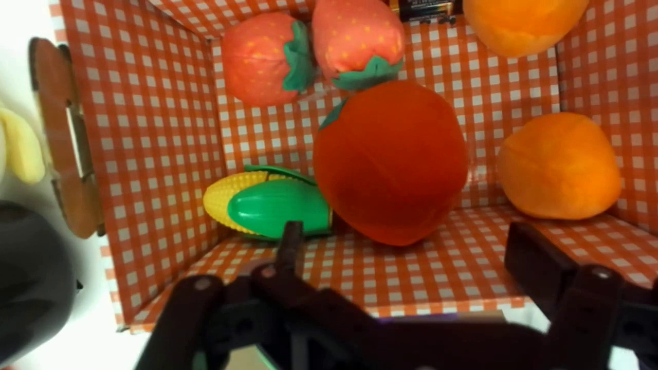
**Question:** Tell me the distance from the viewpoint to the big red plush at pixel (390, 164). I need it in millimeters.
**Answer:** 172 millimeters

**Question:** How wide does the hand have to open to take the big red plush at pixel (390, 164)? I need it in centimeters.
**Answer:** 6.8 centimeters

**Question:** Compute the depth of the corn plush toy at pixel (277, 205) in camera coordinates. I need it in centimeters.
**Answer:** 20.9 centimeters

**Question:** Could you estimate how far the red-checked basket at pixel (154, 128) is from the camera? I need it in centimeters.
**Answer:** 19.5 centimeters

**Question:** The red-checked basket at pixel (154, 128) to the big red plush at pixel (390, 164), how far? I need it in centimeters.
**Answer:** 12.2 centimeters

